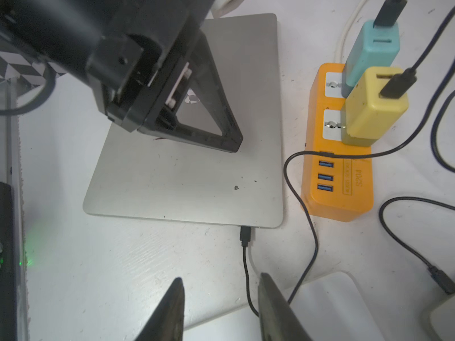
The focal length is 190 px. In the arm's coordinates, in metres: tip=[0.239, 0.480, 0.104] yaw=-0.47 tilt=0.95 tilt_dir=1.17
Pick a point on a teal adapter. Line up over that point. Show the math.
Teal adapter: at (371, 50)
Spot straight below the gripper: (212, 283)
Offset right in the image ≈ 0.135 m
Offset up in the image ≈ 0.155 m
Image right, in the arm's axes = (cos(yaw), sin(yaw)) = (cos(-0.47), sin(-0.47)) = (0.892, -0.453)
Image up, in the arm's axes = (-sin(yaw), cos(yaw)) = (0.453, 0.892)
Move = offset right × image right + offset up × image up = 0.135 × (0.892, -0.453) + 0.155 × (0.453, 0.892) = (0.191, 0.077) m
Goal = tip + move = (0.239, 0.480) + (0.191, 0.077) = (0.430, 0.557) m
Length of the move = √(0.191² + 0.077²) = 0.206 m
Lined up to begin with (within 0.02 m)? 0.206 ≥ 0.02, so no
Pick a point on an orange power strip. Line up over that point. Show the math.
Orange power strip: at (342, 204)
Spot straight below the gripper: (212, 283)
Offset right in the image ≈ 0.109 m
Offset up in the image ≈ 0.054 m
Image right, in the arm's axes = (cos(yaw), sin(yaw)) = (cos(-0.47), sin(-0.47)) = (0.892, -0.453)
Image up, in the arm's axes = (-sin(yaw), cos(yaw)) = (0.453, 0.892)
Move = offset right × image right + offset up × image up = 0.109 × (0.892, -0.453) + 0.054 × (0.453, 0.892) = (0.122, -0.001) m
Goal = tip + move = (0.239, 0.480) + (0.122, -0.001) = (0.361, 0.479) m
Length of the move = √(0.122² + (-0.001)²) = 0.122 m
Lined up to begin with (within 0.02 m)? 0.122 ≥ 0.02, so no
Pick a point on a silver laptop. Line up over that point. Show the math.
Silver laptop: at (188, 183)
Spot straight below the gripper: (212, 283)
Offset right in the image ≈ -0.023 m
Offset up in the image ≈ 0.090 m
Image right, in the arm's axes = (cos(yaw), sin(yaw)) = (cos(-0.47), sin(-0.47)) = (0.892, -0.453)
Image up, in the arm's axes = (-sin(yaw), cos(yaw)) = (0.453, 0.892)
Move = offset right × image right + offset up × image up = -0.023 × (0.892, -0.453) + 0.090 × (0.453, 0.892) = (0.020, 0.091) m
Goal = tip + move = (0.239, 0.480) + (0.020, 0.091) = (0.259, 0.571) m
Length of the move = √(0.020² + 0.091²) = 0.093 m
Lined up to begin with (within 0.02 m)? 0.093 ≥ 0.02, so no
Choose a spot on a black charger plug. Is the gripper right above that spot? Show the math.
Black charger plug: at (246, 235)
Spot straight below the gripper: (212, 283)
Offset right in the image ≈ 0.032 m
Offset up in the image ≈ 0.038 m
Image right, in the arm's axes = (cos(yaw), sin(yaw)) = (cos(-0.47), sin(-0.47)) = (0.892, -0.453)
Image up, in the arm's axes = (-sin(yaw), cos(yaw)) = (0.453, 0.892)
Move = offset right × image right + offset up × image up = 0.032 × (0.892, -0.453) + 0.038 × (0.453, 0.892) = (0.046, 0.019) m
Goal = tip + move = (0.239, 0.480) + (0.046, 0.019) = (0.285, 0.499) m
Length of the move = √(0.046² + 0.019²) = 0.050 m
Lined up (within 0.02 m)? 0.050 ≥ 0.02, so no
